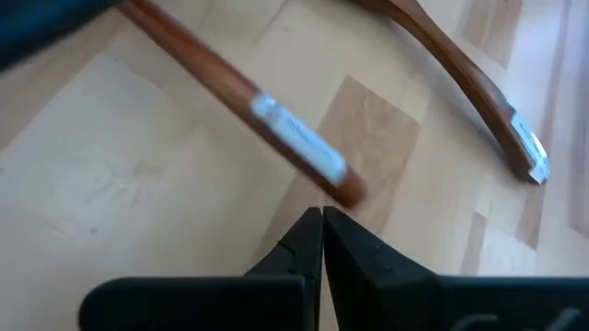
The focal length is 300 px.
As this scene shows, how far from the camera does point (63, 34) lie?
0.108 metres

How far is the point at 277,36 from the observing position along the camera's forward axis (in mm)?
137

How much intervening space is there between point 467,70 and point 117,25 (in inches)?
6.36

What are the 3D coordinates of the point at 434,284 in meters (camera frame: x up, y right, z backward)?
(-0.015, 0.017, -0.037)

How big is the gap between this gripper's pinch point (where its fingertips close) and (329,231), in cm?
2.2

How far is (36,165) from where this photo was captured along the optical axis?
9.6cm

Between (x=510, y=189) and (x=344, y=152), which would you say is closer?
(x=344, y=152)

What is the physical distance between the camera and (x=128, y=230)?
3.91 inches

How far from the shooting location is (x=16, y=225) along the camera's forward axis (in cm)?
9.0

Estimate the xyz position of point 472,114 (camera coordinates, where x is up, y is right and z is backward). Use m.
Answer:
(0.030, 0.099, -0.166)

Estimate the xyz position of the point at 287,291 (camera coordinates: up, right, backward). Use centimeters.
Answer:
(-1.5, -0.1, -3.5)

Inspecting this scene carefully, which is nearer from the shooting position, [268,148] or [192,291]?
[192,291]

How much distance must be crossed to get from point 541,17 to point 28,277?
32.0 cm

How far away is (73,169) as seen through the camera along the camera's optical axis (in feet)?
0.323

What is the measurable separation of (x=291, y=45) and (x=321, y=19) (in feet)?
0.080

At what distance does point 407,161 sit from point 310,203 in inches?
2.16

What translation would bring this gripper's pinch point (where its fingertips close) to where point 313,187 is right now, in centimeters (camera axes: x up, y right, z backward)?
(1.1, -0.3, -1.5)

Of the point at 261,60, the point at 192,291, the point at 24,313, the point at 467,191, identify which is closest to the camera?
the point at 192,291

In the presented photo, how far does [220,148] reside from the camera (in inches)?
4.57

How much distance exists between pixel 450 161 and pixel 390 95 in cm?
4.6

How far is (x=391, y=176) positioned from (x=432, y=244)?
3.6 centimetres

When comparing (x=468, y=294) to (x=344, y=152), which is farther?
(x=344, y=152)

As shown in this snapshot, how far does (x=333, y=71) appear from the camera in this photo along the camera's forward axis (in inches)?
5.59

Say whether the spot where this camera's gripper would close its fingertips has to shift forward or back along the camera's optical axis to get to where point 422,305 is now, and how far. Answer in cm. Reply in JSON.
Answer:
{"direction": "back", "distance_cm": 7.0}

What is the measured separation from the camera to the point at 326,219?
93 millimetres

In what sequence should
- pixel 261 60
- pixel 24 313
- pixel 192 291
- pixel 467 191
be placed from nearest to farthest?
pixel 192 291, pixel 24 313, pixel 261 60, pixel 467 191

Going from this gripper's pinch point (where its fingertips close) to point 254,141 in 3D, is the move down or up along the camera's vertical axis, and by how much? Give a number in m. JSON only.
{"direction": "up", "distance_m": 0.030}
